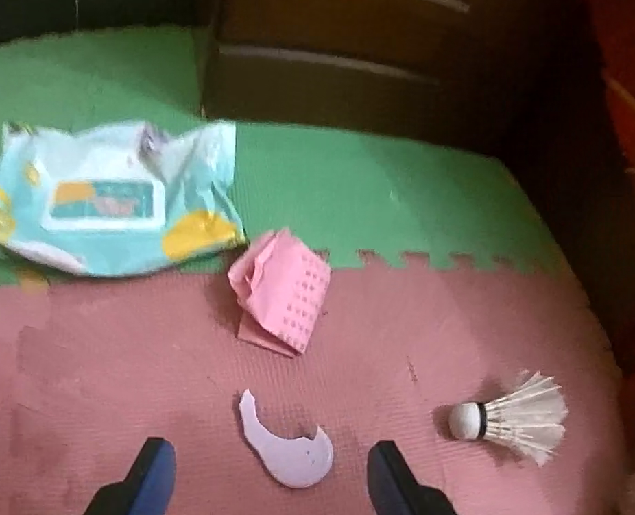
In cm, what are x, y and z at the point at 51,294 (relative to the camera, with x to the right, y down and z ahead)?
(-18.8, 2.0, 25.5)

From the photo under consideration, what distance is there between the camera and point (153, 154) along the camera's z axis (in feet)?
1.069

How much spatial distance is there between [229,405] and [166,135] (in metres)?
0.236

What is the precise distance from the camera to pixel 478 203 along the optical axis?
47.6cm

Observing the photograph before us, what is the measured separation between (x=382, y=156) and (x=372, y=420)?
1.025ft

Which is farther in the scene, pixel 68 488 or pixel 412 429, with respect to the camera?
pixel 412 429

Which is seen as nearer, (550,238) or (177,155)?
(177,155)

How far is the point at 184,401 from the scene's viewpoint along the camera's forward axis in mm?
235

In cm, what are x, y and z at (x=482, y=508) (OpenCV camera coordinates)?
(12.2, 16.7, 23.9)

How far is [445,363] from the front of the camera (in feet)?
1.015

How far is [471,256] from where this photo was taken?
1.330 ft

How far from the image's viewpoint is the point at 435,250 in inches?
15.46

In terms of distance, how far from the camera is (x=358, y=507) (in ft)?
0.722

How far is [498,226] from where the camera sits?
460mm

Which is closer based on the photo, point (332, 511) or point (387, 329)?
point (332, 511)

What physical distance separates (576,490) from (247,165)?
1.382ft

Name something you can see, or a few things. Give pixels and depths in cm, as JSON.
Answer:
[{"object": "pink crumpled wrapper", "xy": [284, 296], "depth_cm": 27.6}, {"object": "lilac scrap", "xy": [287, 452], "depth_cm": 22.4}, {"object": "foam mat", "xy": [123, 365], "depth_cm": 23.8}, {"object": "shuttlecock", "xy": [513, 420], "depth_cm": 25.2}, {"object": "pale blue wipes pack", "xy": [109, 201], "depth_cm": 29.2}]

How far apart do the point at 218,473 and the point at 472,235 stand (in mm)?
345
